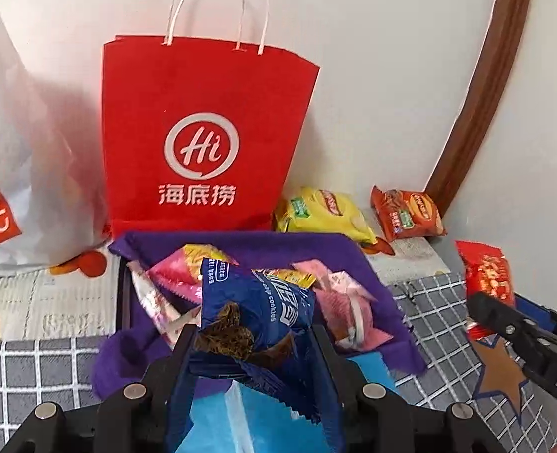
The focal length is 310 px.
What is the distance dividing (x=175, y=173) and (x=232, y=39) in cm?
20.8

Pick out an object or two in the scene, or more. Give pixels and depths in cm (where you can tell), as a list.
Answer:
- blue cookie packet (258, 307)
- red paper bag (204, 132): 32.2 cm
- purple cloth (338, 252): 45.8 cm

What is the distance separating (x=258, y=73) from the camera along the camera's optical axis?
29.4cm

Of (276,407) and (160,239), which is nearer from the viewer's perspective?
(276,407)

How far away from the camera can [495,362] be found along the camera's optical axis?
37.5cm

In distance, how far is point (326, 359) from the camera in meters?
0.09

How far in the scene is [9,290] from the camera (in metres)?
0.27

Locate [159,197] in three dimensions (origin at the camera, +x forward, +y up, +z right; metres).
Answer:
(0.355, 0.038, -0.145)

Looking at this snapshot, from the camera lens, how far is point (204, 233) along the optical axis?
395 mm

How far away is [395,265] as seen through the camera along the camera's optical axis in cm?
51.4

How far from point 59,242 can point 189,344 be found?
31.6 centimetres

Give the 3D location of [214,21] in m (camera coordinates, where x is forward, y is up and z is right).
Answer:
(0.339, 0.278, -0.077)

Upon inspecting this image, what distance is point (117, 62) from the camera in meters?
0.23

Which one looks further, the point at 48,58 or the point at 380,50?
the point at 380,50

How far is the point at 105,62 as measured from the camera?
23.0 centimetres

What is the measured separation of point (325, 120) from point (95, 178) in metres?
0.37

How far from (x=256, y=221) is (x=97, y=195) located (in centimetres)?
22.5
